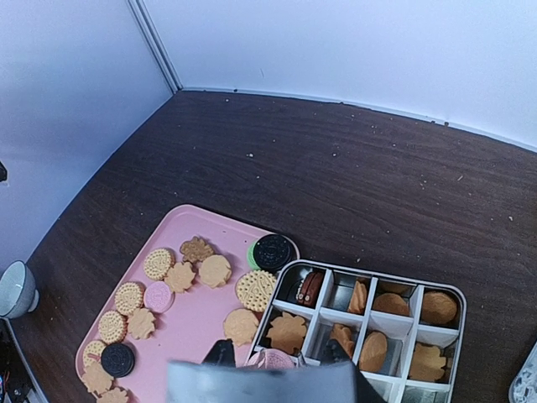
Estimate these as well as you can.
The sideways direction that takes the gripper away from the pale pink round cookie near (159, 295) is right.
Of the two objects the pink tray near (189, 327) and the grey divided box near (404, 331), the farther one from the fingertips is the pink tray.
Judged by distance to the camera, the pale pink round cookie near (159, 295) versus the grey divided box near (404, 331) is farther.
